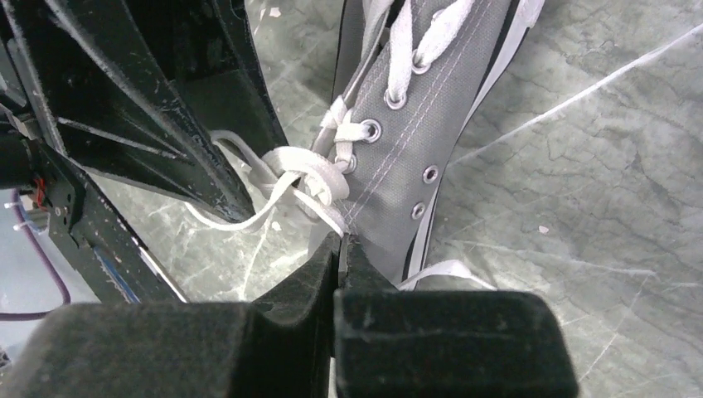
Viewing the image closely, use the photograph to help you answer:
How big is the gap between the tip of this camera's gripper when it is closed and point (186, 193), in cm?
7.0

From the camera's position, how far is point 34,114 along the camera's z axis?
13.2 centimetres

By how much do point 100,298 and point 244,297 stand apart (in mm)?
234

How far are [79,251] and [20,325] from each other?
1.002 feet

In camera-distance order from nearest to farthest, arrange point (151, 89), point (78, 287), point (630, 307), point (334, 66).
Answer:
point (151, 89) < point (630, 307) < point (334, 66) < point (78, 287)

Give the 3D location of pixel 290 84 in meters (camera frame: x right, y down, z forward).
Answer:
(-0.043, -0.073, 0.230)

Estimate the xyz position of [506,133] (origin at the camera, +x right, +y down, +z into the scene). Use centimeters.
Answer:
(7.2, -3.1, 17.4)

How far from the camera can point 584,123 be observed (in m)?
0.158

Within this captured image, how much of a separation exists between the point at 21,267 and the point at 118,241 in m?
0.275

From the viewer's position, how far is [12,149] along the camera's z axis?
1.271ft

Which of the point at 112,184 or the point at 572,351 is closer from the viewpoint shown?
the point at 572,351

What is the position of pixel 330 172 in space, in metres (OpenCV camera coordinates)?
(-0.011, -0.010, 0.138)

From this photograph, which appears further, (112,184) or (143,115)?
(112,184)

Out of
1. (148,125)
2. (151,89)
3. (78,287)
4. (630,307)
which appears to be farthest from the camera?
(78,287)

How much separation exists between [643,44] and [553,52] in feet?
0.106

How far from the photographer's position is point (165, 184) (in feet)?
0.497

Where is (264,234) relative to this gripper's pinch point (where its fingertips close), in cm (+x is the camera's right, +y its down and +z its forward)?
(-6.4, 0.9, 11.7)

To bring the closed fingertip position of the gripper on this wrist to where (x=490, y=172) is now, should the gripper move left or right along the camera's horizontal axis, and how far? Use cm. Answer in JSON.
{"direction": "right", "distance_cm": 7.3}

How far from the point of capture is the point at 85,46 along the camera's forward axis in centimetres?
10.1

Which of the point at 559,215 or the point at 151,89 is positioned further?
the point at 559,215

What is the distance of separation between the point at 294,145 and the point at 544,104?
147 millimetres

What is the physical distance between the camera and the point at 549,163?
6.60 inches

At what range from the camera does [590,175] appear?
0.527ft

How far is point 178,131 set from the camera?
12.5 cm

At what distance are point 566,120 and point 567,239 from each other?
5.5 centimetres

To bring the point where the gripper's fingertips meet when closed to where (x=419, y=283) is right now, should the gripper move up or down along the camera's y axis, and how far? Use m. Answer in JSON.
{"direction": "down", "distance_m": 0.033}

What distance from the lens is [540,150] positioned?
169 mm
